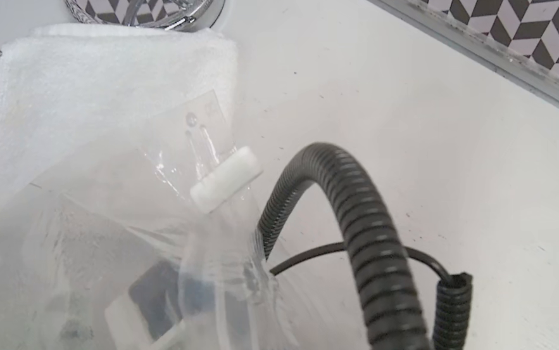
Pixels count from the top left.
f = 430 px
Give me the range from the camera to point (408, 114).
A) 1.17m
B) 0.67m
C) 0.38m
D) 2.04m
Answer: C
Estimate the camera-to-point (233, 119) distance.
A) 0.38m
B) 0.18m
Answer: A
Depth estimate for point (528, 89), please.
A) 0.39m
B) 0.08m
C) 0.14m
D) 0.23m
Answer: A
